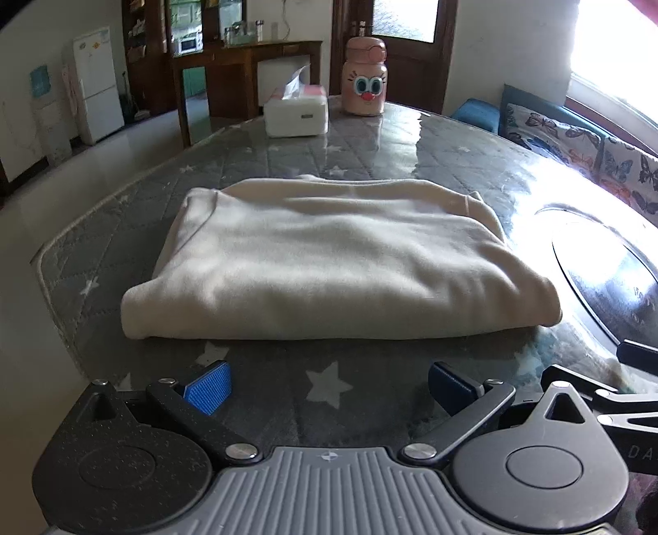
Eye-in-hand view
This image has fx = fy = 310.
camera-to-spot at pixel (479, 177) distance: 34.4 cm
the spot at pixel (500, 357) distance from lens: 17.0 cm
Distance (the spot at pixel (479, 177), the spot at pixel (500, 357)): 27.0 cm
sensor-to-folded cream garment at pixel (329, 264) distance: 18.2 cm
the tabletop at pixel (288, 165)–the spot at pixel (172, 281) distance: 22.7 cm
